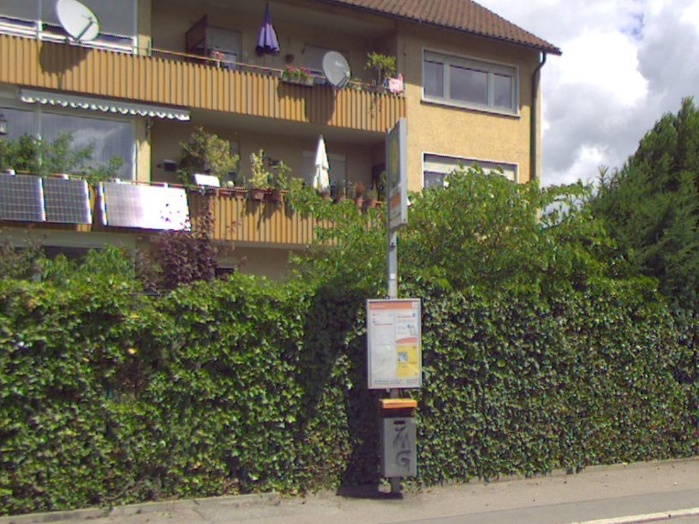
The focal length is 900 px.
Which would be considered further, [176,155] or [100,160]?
[176,155]

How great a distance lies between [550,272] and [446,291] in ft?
7.52

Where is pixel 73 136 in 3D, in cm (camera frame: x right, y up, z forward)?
(-577, 252, 1985)

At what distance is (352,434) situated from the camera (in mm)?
8816

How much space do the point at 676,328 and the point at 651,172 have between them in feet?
6.74

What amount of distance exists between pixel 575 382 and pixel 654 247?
201cm

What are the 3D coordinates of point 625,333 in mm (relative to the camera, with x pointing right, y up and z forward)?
(3296, -818, 10449)

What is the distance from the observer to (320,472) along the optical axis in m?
8.74

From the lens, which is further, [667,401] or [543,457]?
[667,401]

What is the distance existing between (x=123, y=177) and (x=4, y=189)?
2.50m

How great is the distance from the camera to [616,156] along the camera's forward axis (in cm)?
1272

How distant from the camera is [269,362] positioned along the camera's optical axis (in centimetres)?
854

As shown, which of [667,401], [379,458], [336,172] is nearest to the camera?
[379,458]

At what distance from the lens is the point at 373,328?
28.7 ft

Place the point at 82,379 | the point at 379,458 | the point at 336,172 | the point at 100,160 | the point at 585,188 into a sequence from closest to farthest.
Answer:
the point at 82,379, the point at 379,458, the point at 585,188, the point at 100,160, the point at 336,172

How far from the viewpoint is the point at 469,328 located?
948cm

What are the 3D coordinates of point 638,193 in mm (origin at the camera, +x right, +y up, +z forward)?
(3740, 854, 11430)

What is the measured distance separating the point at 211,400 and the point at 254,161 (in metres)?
12.9

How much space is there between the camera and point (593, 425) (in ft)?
33.6

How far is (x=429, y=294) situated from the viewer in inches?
379

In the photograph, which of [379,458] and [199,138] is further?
[199,138]

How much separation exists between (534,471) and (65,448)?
4835 millimetres

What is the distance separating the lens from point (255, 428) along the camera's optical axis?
8469mm
